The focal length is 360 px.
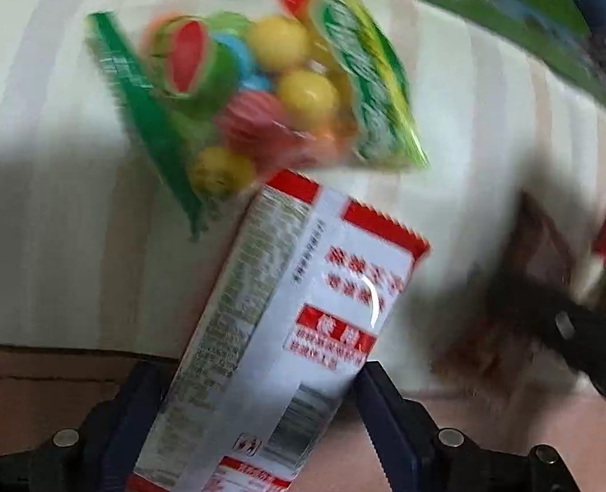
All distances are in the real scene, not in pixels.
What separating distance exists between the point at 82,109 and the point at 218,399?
0.361ft

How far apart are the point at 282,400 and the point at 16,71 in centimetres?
15.7

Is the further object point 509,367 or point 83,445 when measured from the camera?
point 509,367

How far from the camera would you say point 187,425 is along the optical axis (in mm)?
93

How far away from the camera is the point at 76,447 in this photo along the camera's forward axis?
0.180 feet

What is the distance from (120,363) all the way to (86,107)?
9.5 centimetres

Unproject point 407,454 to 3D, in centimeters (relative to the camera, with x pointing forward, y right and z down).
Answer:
(6.5, 2.4, 4.4)

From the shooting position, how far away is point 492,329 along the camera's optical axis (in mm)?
115

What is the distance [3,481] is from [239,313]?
75mm

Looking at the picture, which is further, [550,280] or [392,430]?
[550,280]

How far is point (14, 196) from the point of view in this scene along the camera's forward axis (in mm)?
98

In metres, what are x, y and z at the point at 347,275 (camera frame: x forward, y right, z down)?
(0.100, 0.013, 0.008)

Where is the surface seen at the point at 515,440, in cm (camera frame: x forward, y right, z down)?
(14.4, 11.8, 9.9)

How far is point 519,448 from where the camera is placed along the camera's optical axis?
0.14 metres

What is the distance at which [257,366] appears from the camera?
95 mm

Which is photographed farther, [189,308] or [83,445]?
[189,308]

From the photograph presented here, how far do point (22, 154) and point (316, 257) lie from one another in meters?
0.11

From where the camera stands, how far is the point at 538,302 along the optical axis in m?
0.11

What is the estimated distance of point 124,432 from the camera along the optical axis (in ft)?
0.22

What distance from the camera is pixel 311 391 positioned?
0.10 m

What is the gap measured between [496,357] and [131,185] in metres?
0.14
